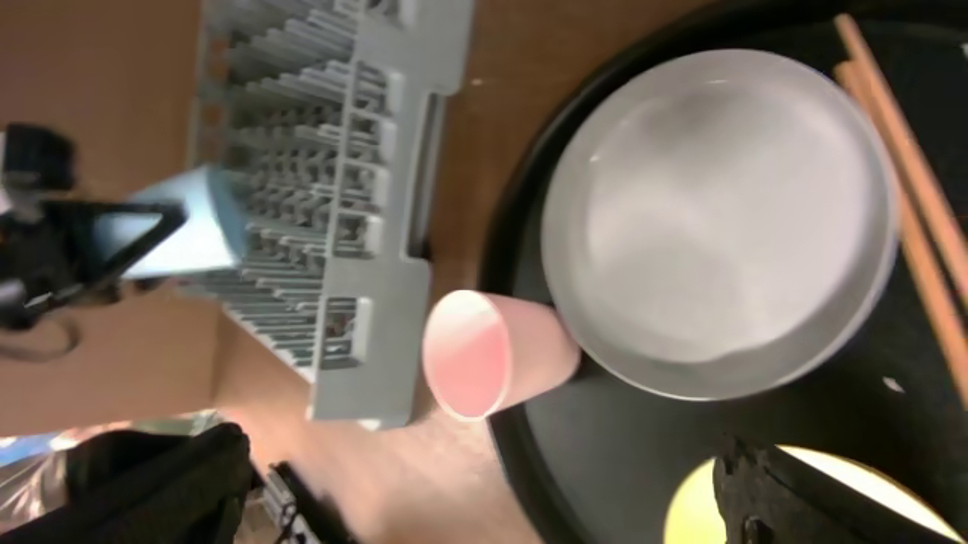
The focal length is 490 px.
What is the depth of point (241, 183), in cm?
74.0
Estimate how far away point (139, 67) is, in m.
0.759
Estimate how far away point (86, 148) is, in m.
0.739
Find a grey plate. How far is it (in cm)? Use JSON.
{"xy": [720, 221], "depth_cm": 27.1}
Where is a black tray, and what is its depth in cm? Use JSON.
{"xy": [602, 445], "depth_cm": 32.1}
